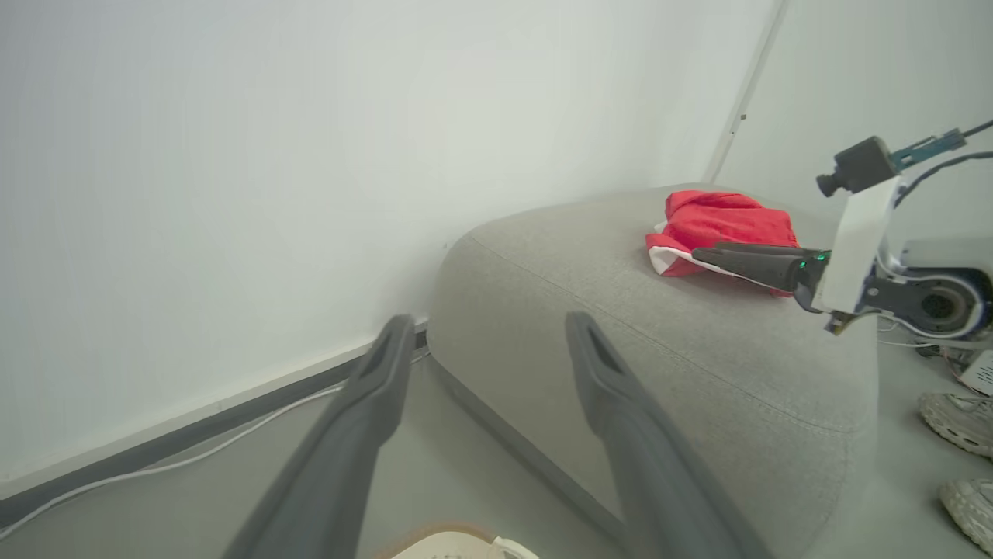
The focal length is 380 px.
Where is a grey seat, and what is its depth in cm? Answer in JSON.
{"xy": [763, 385], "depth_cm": 34.8}
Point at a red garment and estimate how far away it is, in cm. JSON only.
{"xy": [711, 218], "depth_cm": 45.9}
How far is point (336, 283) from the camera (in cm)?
61.6
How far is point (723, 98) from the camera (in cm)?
141.1
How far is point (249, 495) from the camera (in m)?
0.49
